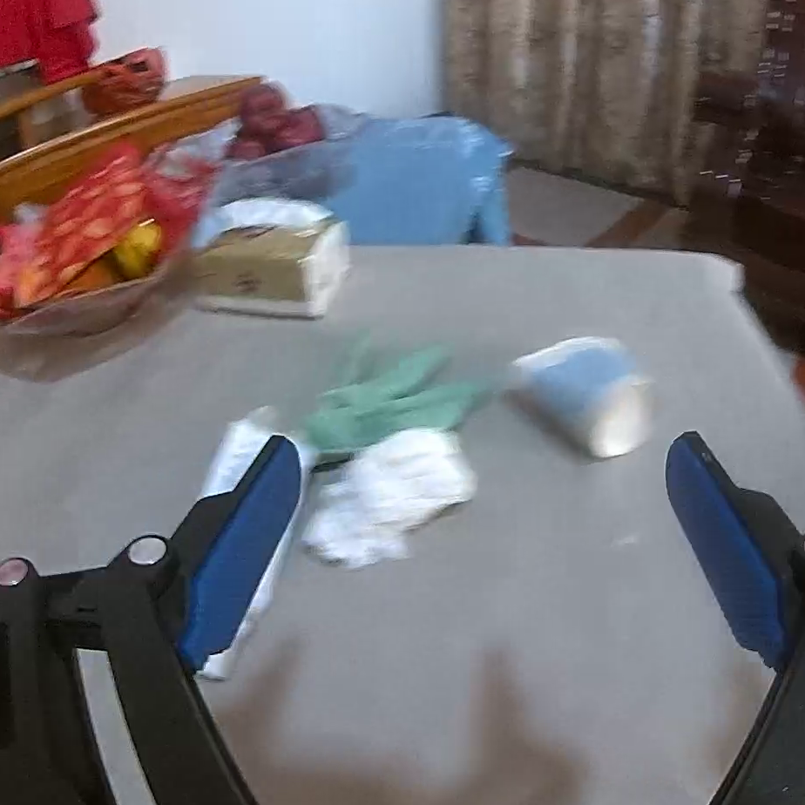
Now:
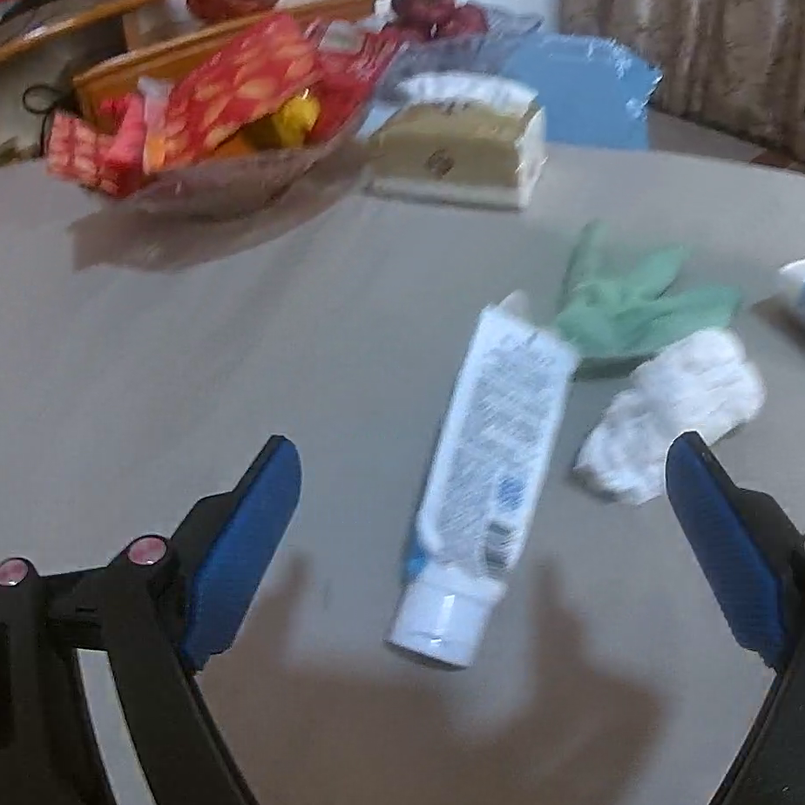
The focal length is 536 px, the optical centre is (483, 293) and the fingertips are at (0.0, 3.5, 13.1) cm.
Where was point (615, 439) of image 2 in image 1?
[332, 519]
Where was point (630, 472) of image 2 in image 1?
[347, 544]
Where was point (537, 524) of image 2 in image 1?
[280, 585]
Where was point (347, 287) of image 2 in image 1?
[172, 395]
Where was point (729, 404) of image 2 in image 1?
[426, 491]
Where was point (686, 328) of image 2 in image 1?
[407, 426]
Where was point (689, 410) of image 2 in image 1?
[378, 498]
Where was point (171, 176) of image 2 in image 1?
[38, 308]
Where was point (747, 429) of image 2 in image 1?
[462, 508]
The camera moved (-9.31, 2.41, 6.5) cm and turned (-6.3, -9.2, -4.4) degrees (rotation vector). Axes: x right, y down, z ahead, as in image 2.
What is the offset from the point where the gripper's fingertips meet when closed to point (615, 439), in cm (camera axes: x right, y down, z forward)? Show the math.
Same point in image 1: (332, 519)
Lens distortion: too large to triangulate
Depth by eye ≈ 19.6 cm
Right of the camera ≈ 5.1 cm
Down from the camera ≈ 5.6 cm
Offset = (right, down, depth) - fingertips = (5.1, 5.6, 19.6) - (0.0, 3.5, 13.1) = (5.1, 2.1, 6.5) cm
Between the fingers? no
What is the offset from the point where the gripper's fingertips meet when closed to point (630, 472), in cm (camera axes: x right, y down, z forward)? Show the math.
Same point in image 1: (347, 544)
Lens distortion: too large to triangulate
Depth by eye ≈ 19.1 cm
Right of the camera ≈ 5.6 cm
Down from the camera ≈ 6.8 cm
Offset = (right, down, depth) - fingertips = (5.6, 6.8, 19.1) - (0.0, 3.5, 13.1) = (5.6, 3.3, 6.0) cm
Between the fingers? no
